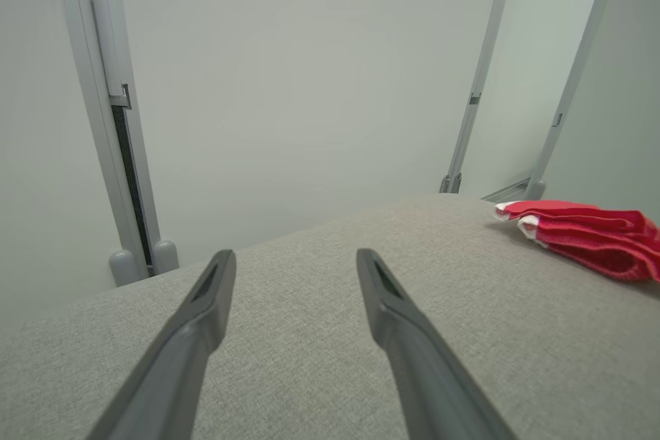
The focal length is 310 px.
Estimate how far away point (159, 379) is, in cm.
6.0
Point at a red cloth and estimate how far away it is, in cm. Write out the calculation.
Position in the image: (613, 240)
Edges: (593, 269), (602, 209)
Apparent span = √((602 - 593)² + (269 - 209)²) = 61 px
Real span ≈ 5.8 cm
Depth = focal length · real span / apparent span = 310 · 5.8 / 61 = 29.5 cm
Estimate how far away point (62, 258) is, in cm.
47.1
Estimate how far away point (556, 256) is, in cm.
31.3
